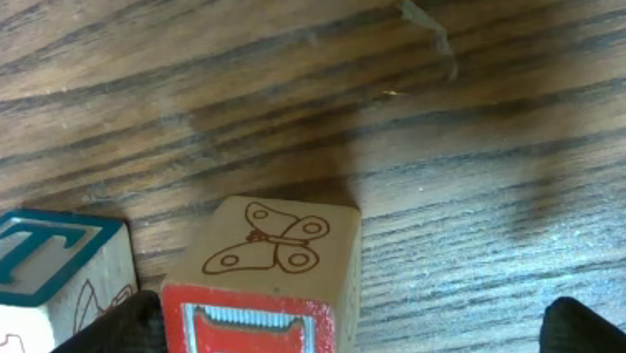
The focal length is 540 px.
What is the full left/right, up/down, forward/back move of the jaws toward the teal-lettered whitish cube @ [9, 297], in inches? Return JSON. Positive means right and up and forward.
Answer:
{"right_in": -2.6, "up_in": 0.1, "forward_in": 0.1}
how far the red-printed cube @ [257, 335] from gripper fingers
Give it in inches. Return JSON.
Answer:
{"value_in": 0.8}
